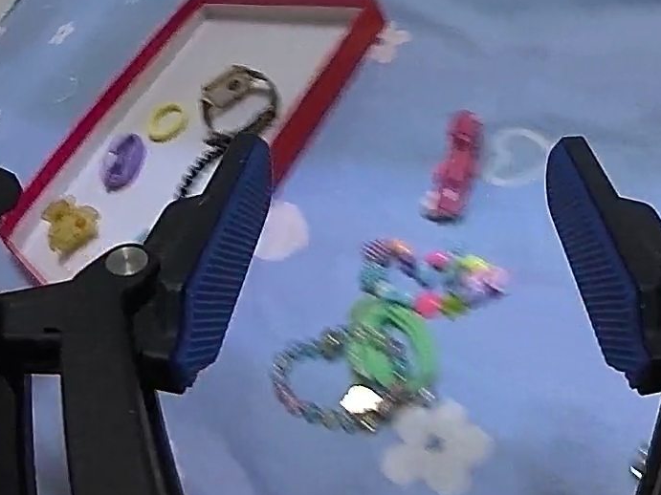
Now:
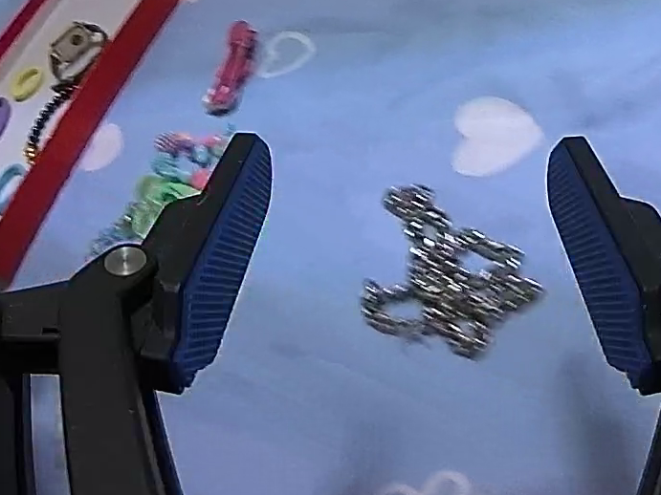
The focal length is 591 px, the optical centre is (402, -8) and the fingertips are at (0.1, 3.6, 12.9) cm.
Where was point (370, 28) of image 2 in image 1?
[619, 138]
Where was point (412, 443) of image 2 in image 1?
out of view
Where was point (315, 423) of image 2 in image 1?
out of view
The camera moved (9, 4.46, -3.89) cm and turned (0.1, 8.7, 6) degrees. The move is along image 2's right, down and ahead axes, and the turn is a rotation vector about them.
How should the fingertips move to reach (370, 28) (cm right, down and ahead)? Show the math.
Match in image 1: (619, 138)
Lens distortion: too large to triangulate
Depth by eye ≈ 31.8 cm
Right of the camera = (x - centre x) * depth / focal length = (370 - 402) * 31.8 / 591 = -1.7 cm
Down from the camera = (y - centre y) * depth / focal length = (28 - (-8)) * 31.8 / 591 = 1.9 cm
Offset = (right, down, depth) - fingertips = (-1.7, 1.9, 31.8) - (0.1, 3.6, 12.9) = (-1.8, -1.7, 18.9) cm
Would closing now pinch that exact spot? no
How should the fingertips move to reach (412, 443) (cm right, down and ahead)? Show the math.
Match in image 1: out of view, so can't triangulate
Depth by eye ≈ 14.8 cm
Right of the camera ≈ 0.3 cm
Down from the camera ≈ 14.4 cm
Offset = (right, down, depth) - fingertips = (0.3, 14.4, 14.8) - (0.1, 3.6, 12.9) = (0.2, 10.8, 1.9) cm
Would closing now pinch that exact spot? no
